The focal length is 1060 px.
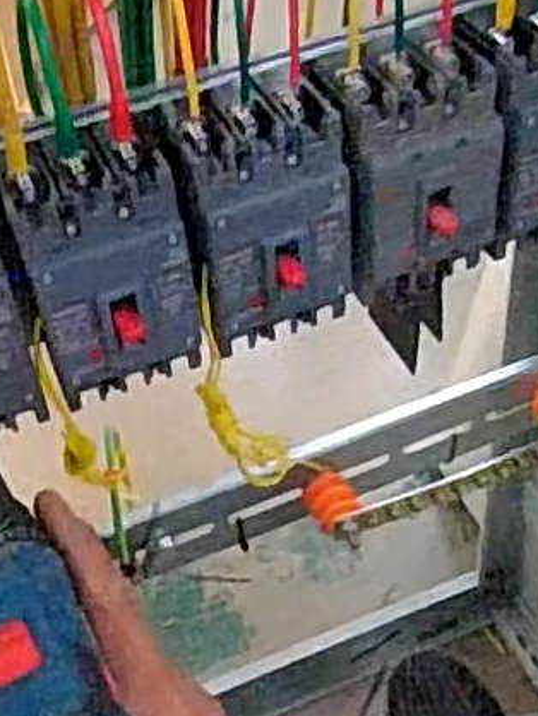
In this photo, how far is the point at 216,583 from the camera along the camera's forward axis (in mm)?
1390

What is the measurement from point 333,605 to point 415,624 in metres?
0.11

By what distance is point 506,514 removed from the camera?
126.4cm

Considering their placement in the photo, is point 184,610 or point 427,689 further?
point 184,610

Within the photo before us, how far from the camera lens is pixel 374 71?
52.4 cm

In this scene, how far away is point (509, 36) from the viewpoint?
53.6 cm

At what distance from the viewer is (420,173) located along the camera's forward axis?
20.65 inches

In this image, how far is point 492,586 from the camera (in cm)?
129.8

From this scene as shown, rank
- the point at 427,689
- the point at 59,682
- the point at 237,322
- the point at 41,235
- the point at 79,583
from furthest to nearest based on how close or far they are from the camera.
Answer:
the point at 427,689, the point at 237,322, the point at 41,235, the point at 79,583, the point at 59,682

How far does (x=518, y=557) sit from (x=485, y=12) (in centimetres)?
85.2

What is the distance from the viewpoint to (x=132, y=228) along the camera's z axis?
484 mm

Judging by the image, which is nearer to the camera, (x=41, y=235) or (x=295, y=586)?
(x=41, y=235)

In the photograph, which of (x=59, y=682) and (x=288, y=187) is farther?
(x=288, y=187)

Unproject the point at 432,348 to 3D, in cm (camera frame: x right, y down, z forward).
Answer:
(21.7, -1.3, 142.6)

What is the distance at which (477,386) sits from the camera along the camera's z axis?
2.627 feet

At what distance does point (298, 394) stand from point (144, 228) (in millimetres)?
1102

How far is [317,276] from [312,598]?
904 millimetres

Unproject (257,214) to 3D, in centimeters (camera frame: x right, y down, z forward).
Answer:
(-0.5, -6.8, 50.6)

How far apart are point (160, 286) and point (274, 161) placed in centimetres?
8.0

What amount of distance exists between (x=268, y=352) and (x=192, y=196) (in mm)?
1094

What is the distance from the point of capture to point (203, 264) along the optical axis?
0.52 metres

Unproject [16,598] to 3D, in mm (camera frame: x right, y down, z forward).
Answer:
(-80, 76, 337)

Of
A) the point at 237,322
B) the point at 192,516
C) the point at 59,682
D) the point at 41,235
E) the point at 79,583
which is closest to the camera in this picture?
the point at 59,682
